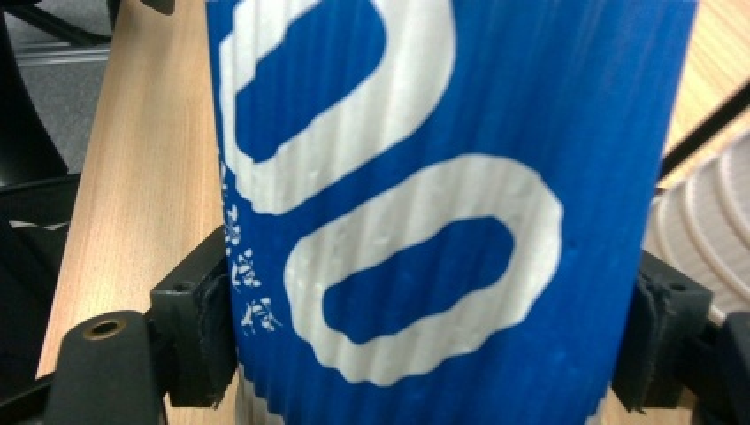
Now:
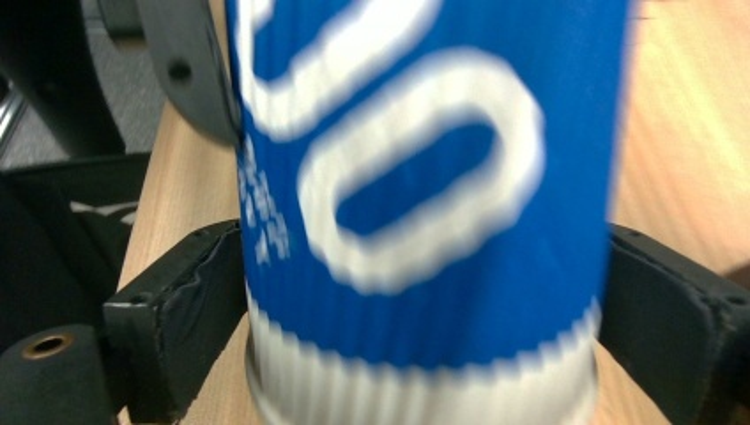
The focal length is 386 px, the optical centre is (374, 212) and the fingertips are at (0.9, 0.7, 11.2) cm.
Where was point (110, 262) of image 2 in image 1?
[49, 269]
